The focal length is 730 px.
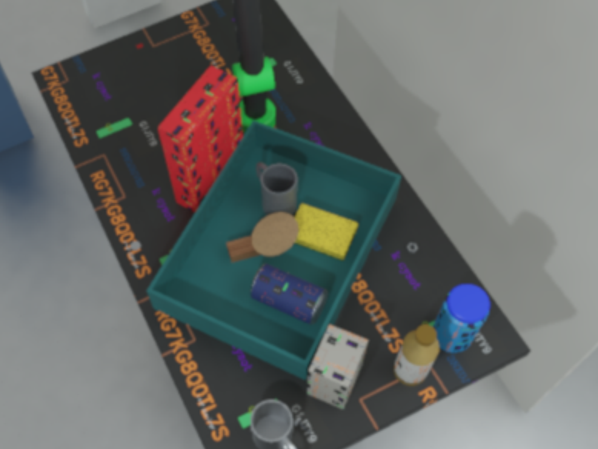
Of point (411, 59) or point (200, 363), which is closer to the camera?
point (200, 363)

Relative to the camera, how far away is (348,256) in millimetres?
1348

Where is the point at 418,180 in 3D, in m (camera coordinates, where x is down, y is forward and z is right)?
(-0.111, 1.921, 0.305)

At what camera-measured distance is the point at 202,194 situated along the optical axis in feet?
4.44

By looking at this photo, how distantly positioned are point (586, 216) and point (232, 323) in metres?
0.66

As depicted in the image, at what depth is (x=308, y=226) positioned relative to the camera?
134.8 cm

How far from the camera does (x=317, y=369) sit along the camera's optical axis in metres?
1.12

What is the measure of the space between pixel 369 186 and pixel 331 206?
0.270 ft

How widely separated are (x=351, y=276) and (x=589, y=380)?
103.0 cm

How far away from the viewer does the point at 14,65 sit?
250.1 cm

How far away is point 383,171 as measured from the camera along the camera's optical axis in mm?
1355

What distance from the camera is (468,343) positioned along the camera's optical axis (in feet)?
4.04

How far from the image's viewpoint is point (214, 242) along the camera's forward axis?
135.9cm

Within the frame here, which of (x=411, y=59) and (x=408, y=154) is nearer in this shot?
(x=411, y=59)

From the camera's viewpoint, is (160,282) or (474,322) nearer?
(474,322)

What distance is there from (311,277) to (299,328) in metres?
0.10

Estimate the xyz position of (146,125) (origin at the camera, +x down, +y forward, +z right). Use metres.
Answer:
(-0.204, 1.498, -0.312)
